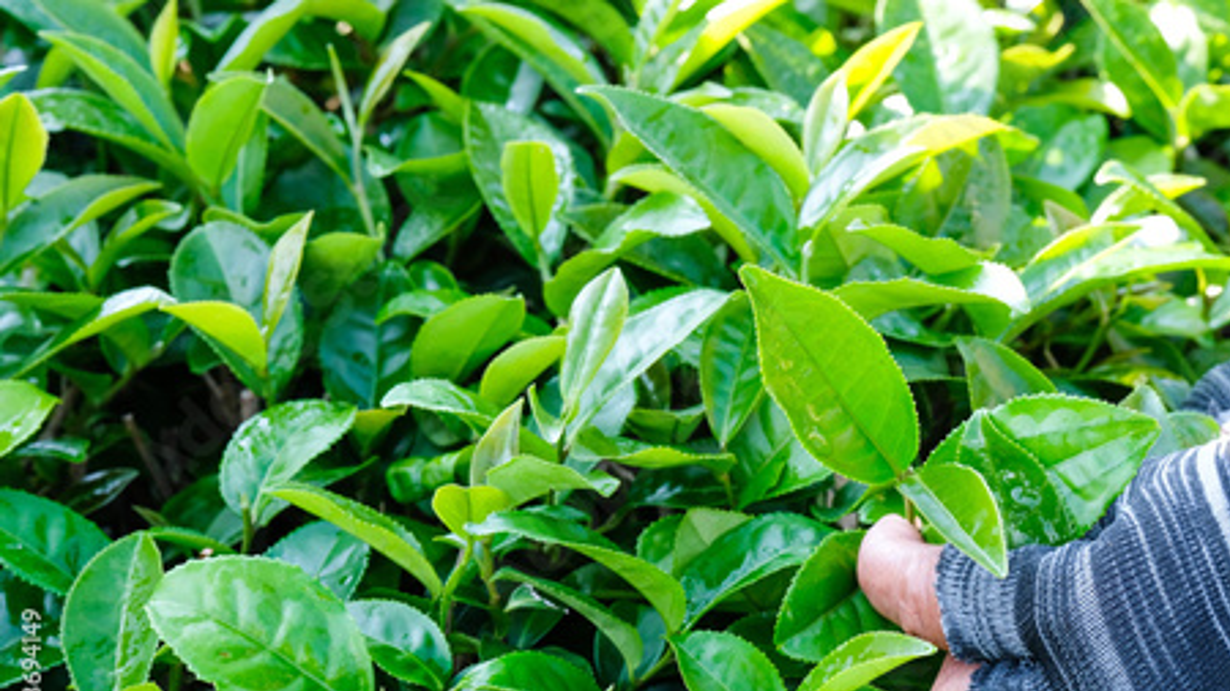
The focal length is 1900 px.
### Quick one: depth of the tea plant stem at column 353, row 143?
22in.

